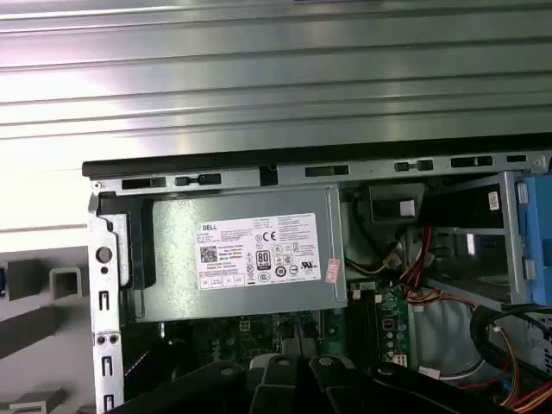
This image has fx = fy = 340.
[request] how wide is the label at (x=260, y=250), more than 0.07 m? Yes or no?
[reply] No
[request] i need the depth for the label at (x=260, y=250)
[reply] Approximately 0.215 m
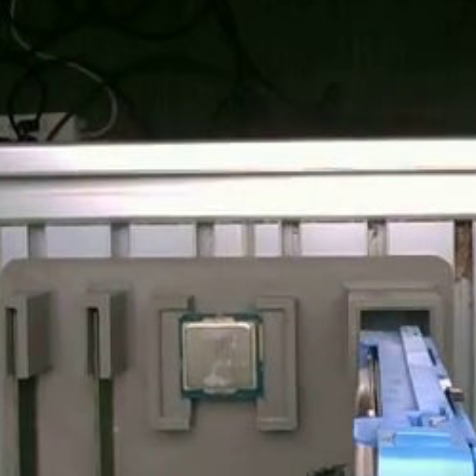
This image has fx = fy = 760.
[request] how wide is the processor chip at (x=219, y=345), more than 0.08 m? Yes or no?
[reply] No
[request] i need the depth for the processor chip at (x=219, y=345)
[reply] Approximately 0.329 m
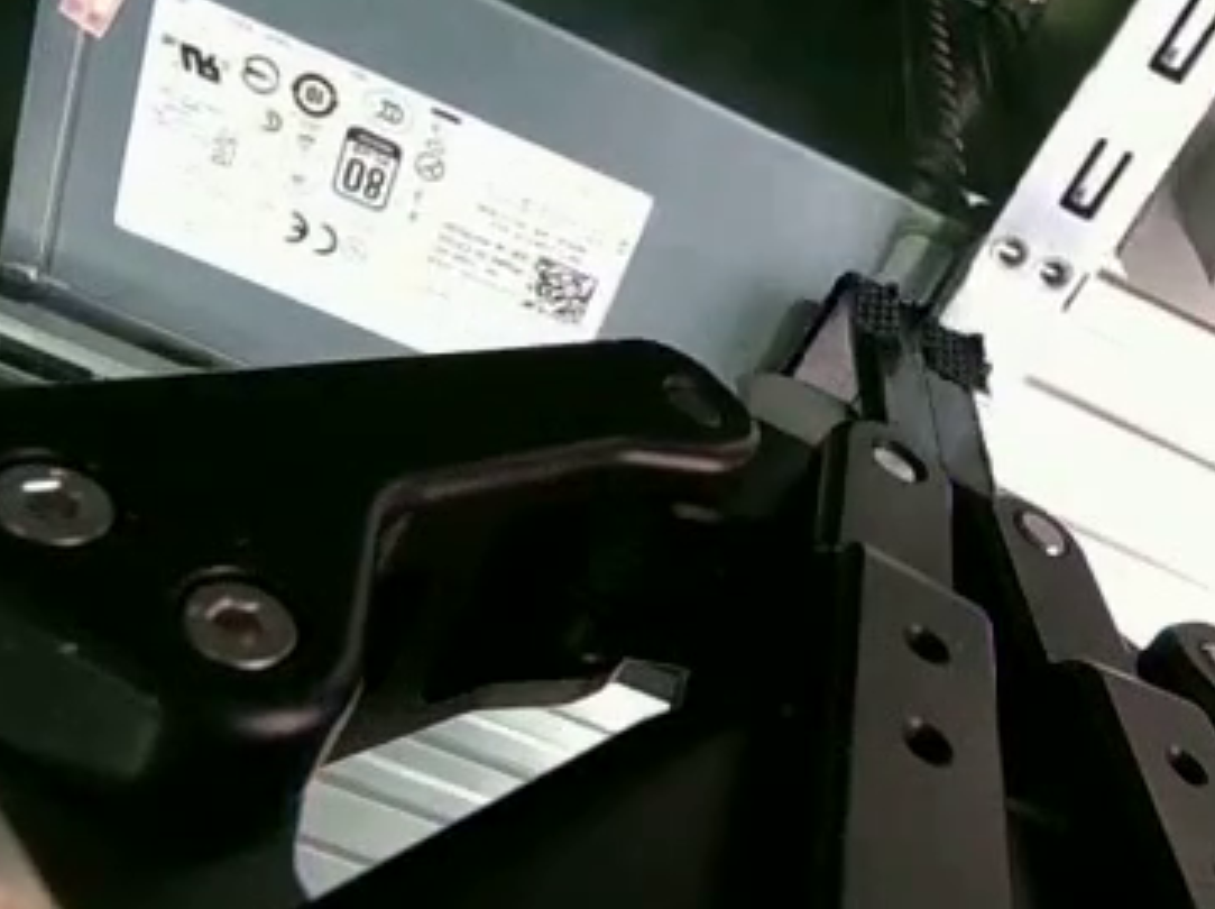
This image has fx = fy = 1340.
[request] i need the depth for the label at (x=284, y=166)
[reply] Approximately 0.204 m
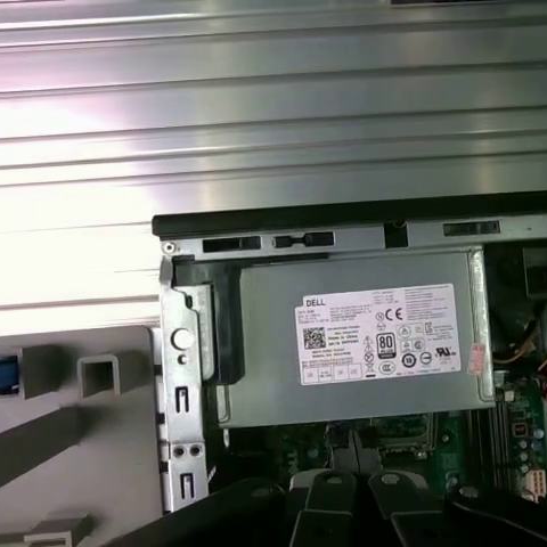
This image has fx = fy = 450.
[request] i need the depth for the label at (x=385, y=333)
[reply] Approximately 0.216 m
